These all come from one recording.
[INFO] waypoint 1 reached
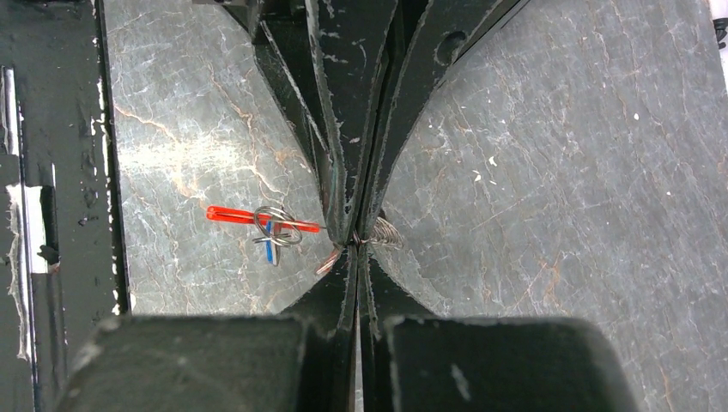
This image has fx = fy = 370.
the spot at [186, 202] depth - 318 mm
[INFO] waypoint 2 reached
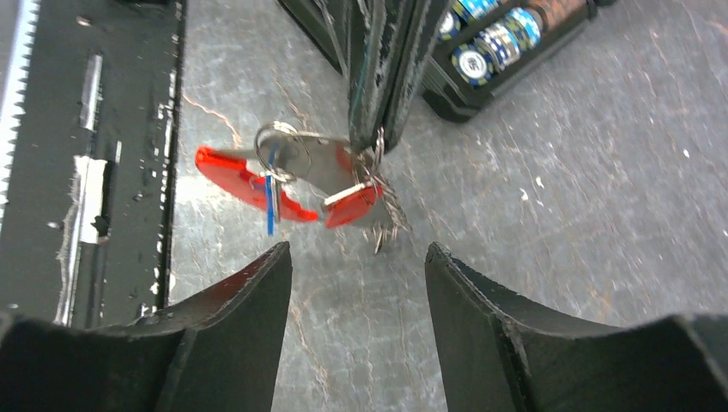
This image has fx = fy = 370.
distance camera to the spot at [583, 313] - 358 mm
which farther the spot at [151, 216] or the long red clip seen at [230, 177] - the spot at [151, 216]
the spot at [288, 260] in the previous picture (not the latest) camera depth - 332 mm
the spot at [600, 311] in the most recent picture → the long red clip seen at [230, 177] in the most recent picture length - 372 mm
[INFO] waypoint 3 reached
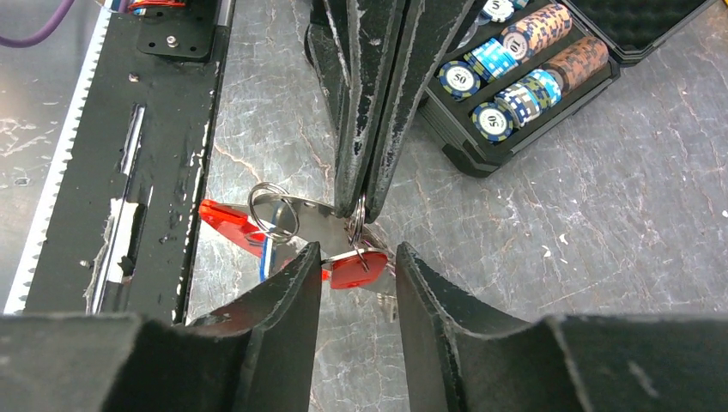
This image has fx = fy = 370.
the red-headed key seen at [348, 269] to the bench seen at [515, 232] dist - 266 mm
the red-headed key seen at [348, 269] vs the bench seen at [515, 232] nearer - the red-headed key
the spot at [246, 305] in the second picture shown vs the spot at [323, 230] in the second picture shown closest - the spot at [246, 305] in the second picture shown
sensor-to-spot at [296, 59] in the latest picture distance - 398 mm
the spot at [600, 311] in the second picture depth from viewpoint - 362 mm
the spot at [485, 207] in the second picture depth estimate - 364 mm
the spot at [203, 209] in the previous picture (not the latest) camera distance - 314 mm
